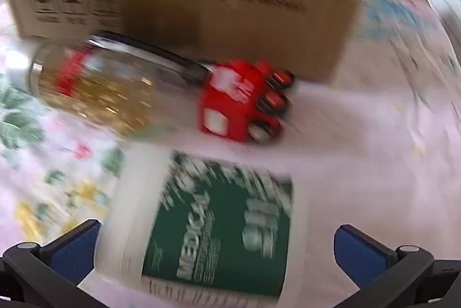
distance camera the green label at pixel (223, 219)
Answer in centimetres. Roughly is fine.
12 centimetres.
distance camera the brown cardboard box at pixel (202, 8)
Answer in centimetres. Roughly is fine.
21 centimetres.
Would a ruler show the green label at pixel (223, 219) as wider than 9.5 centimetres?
Nope.
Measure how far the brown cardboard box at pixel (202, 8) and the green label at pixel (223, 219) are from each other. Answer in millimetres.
143 millimetres.
